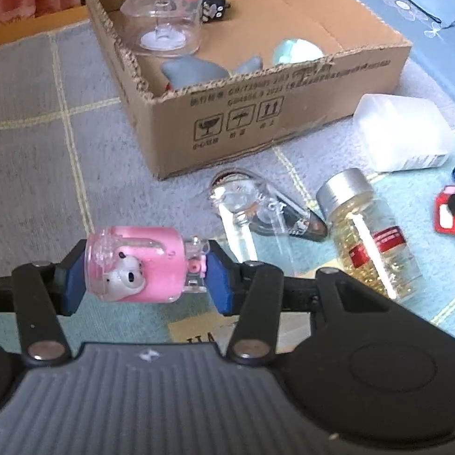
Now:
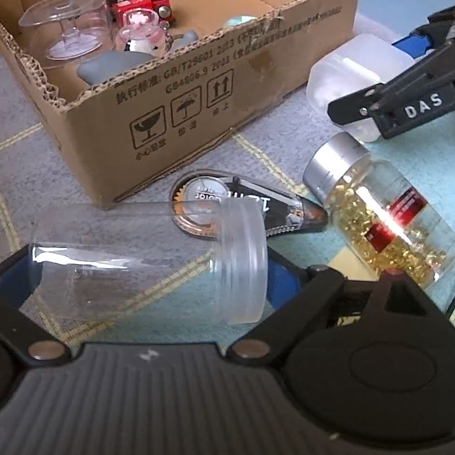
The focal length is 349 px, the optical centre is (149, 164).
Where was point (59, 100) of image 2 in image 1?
[148, 94]
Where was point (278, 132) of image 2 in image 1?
[309, 153]
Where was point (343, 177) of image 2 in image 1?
[345, 203]
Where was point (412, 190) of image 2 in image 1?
[395, 229]
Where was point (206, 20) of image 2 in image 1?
[276, 38]
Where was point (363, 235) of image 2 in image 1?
[348, 252]
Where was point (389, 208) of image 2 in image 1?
[373, 236]
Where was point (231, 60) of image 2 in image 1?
[283, 90]
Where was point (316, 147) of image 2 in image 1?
[335, 173]
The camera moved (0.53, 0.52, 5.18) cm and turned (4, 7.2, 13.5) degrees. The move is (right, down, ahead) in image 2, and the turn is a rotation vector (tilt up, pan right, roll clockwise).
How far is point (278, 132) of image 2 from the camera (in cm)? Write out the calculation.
Match in image 1: (309, 153)
Lens distortion: too large to triangulate
Depth ≈ 22.6 cm
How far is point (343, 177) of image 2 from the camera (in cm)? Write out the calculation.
Match in image 1: (345, 203)
Lens distortion: too large to triangulate
Depth ≈ 15.4 cm
